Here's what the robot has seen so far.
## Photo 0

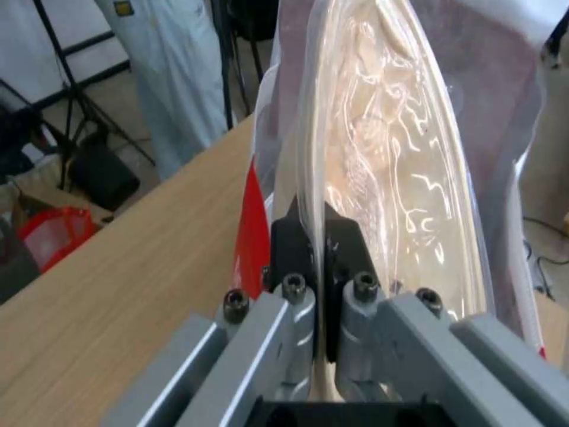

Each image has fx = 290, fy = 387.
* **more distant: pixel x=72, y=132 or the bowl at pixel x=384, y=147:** pixel x=72, y=132
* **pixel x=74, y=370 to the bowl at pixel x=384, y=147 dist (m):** 0.47
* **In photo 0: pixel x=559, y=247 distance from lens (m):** 1.40
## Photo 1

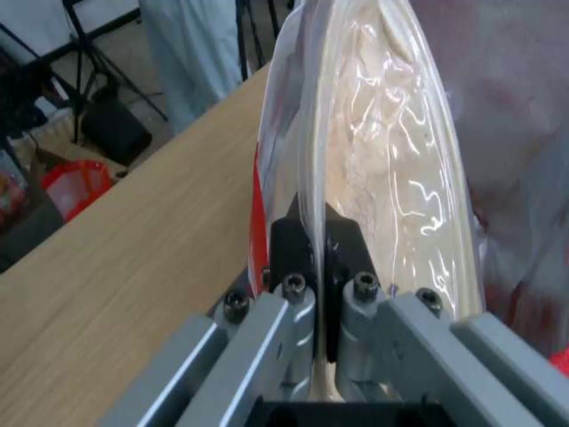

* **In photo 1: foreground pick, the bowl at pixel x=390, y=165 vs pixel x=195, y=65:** bowl at pixel x=390, y=165
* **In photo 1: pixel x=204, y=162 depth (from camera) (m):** 0.56
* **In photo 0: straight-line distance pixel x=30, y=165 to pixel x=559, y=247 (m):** 2.75
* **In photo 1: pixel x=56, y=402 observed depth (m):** 0.37
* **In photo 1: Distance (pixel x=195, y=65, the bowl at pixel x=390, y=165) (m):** 0.97
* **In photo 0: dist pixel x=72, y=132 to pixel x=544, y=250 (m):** 2.80
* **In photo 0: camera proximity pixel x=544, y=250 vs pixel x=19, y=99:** pixel x=544, y=250
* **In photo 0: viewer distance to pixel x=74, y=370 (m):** 0.41
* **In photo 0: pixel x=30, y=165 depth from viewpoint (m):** 1.54
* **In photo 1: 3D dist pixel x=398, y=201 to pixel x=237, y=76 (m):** 1.00
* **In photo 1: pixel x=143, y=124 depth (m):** 1.81
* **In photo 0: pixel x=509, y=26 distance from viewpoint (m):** 0.26
